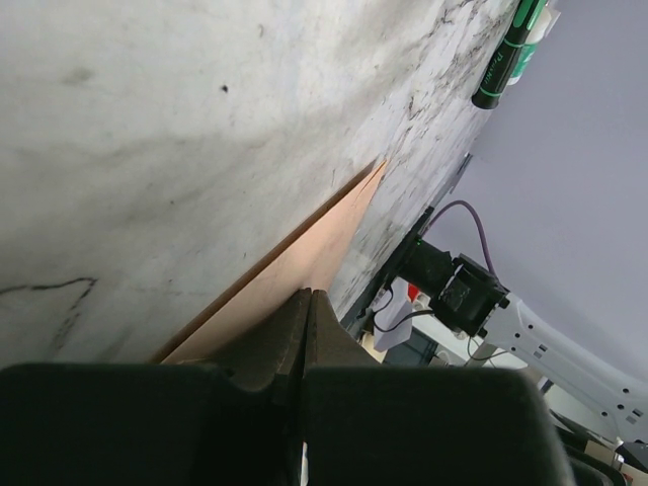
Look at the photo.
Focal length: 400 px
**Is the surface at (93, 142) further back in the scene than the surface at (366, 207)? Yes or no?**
No.

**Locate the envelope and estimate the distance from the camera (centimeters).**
(305, 254), 12.3 cm

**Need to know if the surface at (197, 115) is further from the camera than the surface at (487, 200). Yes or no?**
No.

